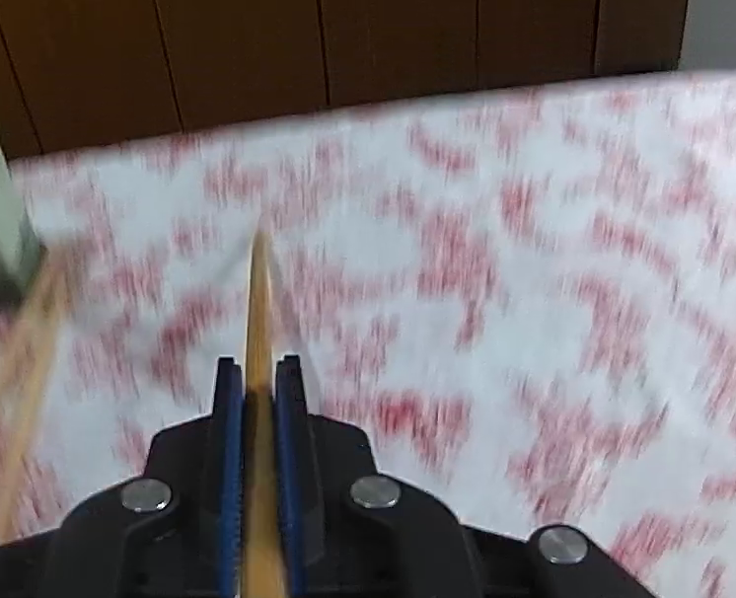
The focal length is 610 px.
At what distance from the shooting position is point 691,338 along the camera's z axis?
0.259 metres

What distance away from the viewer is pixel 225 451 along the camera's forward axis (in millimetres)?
86

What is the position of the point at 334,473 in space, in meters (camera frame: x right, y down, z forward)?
(-0.004, 0.026, 0.086)

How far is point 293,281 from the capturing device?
0.960 ft

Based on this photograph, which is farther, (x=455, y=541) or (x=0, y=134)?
(x=0, y=134)

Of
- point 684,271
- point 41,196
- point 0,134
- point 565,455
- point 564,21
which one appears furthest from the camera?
point 564,21

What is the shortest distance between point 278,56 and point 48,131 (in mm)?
611

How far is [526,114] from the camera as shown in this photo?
407 millimetres

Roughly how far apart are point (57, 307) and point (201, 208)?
101 mm

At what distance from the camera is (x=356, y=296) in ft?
0.935

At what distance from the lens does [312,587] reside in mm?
67

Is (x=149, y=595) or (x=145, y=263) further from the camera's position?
(x=145, y=263)

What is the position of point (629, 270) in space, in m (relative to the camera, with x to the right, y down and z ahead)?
(0.136, -0.011, 0.293)

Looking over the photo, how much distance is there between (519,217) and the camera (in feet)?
1.064

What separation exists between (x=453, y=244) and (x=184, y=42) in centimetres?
120.2

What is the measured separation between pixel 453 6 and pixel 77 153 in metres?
1.028

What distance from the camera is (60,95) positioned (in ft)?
4.142

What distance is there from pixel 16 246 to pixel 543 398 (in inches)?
10.30

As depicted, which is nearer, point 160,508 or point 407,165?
point 160,508

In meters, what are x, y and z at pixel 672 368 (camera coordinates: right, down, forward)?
(0.138, 0.034, 0.248)

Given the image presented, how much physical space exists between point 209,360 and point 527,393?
13.6 cm

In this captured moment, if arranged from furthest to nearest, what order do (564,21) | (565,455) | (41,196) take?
(564,21) → (41,196) → (565,455)

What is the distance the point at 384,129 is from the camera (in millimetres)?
392
